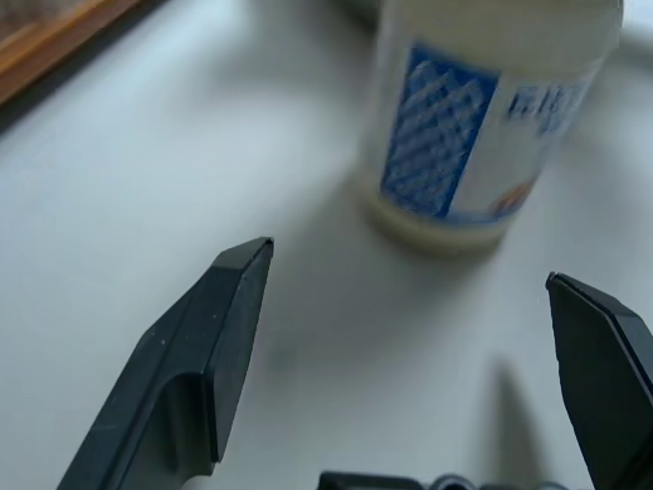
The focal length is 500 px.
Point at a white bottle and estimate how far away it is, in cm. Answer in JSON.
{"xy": [501, 18], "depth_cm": 10.2}
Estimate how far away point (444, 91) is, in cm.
11.6
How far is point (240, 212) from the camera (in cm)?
15.6
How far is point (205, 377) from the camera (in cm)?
6.8
